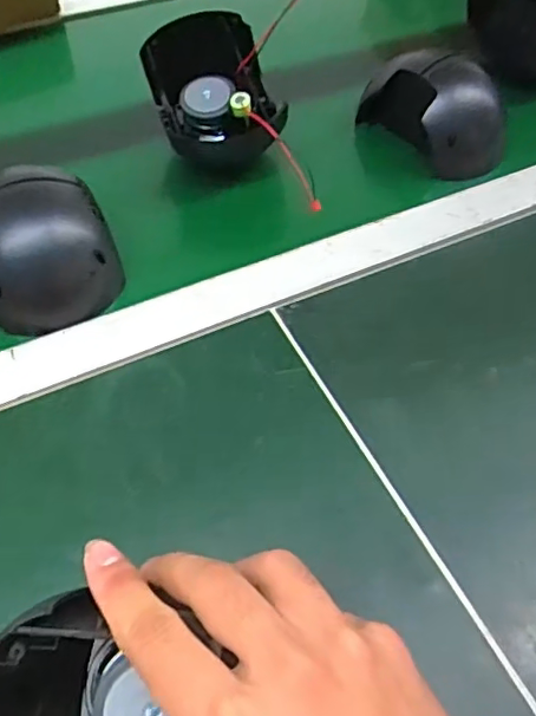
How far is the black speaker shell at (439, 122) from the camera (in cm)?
54.3
